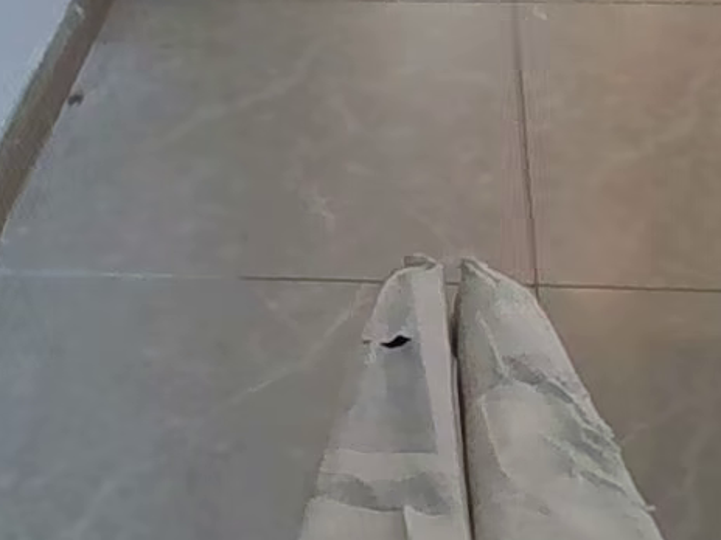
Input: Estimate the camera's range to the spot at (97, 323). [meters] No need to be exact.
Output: 1.04 m
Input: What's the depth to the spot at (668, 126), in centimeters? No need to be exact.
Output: 128 cm
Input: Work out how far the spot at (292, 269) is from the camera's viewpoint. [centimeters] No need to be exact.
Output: 110 cm
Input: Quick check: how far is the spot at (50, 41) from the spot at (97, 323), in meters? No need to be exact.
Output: 0.47 m
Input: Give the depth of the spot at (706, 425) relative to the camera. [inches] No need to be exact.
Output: 37 in
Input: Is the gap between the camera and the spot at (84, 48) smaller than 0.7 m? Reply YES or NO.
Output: NO
